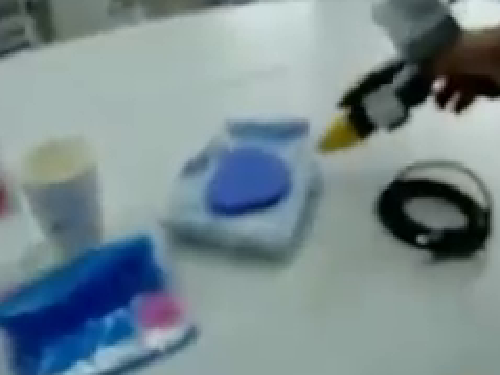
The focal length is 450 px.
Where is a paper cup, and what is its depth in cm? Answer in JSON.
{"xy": [59, 177], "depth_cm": 31.3}
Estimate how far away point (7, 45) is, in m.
2.73
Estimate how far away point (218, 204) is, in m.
0.39
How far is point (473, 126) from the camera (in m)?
0.51
